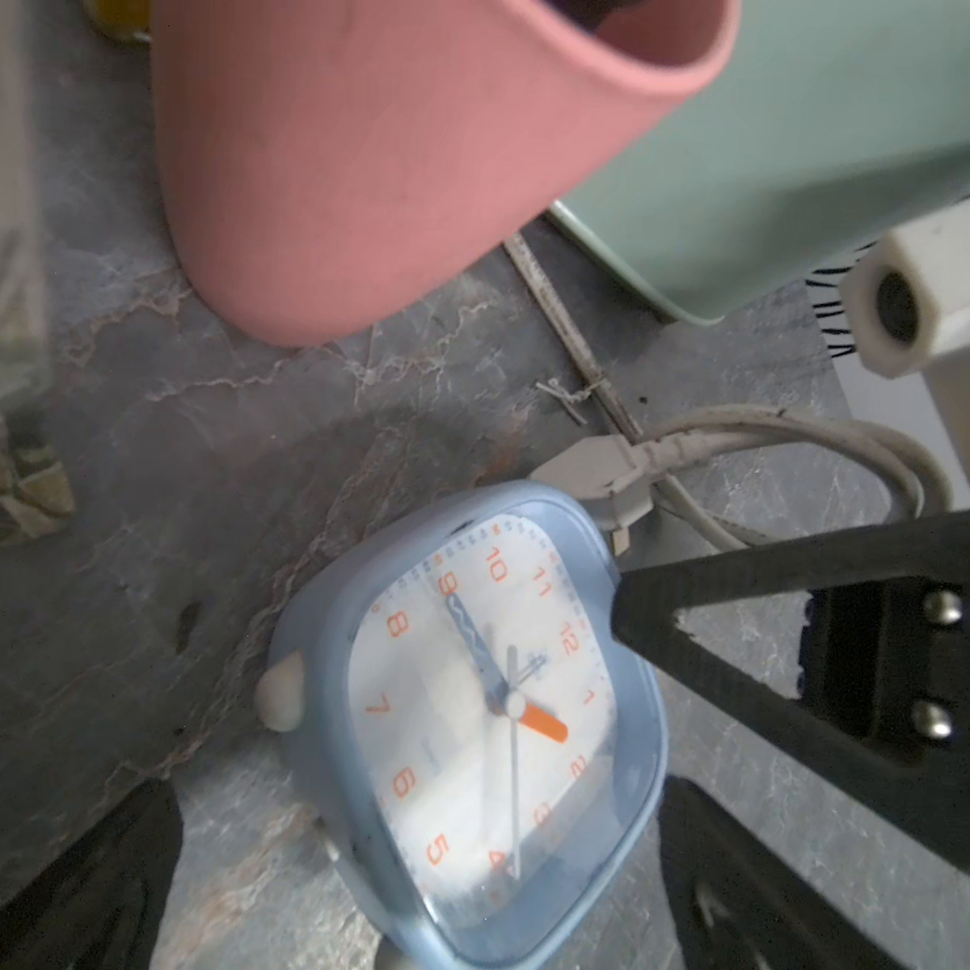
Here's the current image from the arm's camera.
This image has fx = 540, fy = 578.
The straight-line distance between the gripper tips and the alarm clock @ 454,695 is 3 centimeters.
